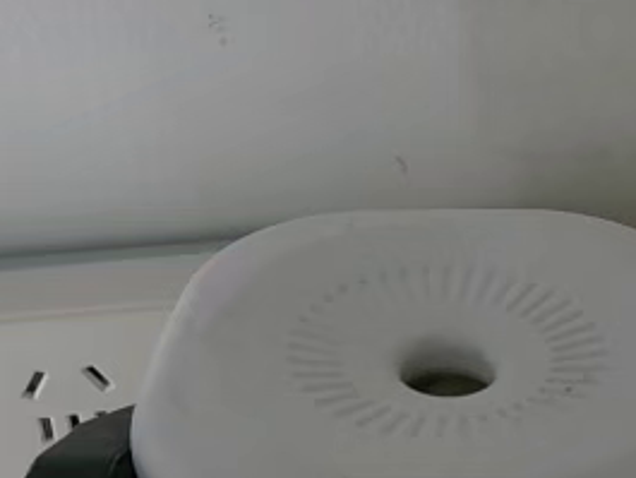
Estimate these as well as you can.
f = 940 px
the spot at [577, 260] compared to the spot at [68, 301], nearer: spot at [577, 260]
the spot at [22, 385] camera range (m): 0.209
viewer distance to the spot at [15, 275] (m): 0.200
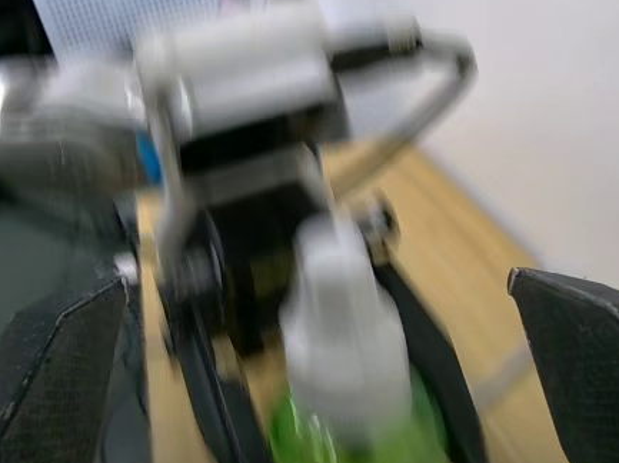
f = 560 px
the spot at [373, 290] compared to the spot at [446, 375], nearer: spot at [373, 290]
the spot at [170, 296] camera range (m): 0.163
viewer distance to the spot at [232, 233] (m): 0.164
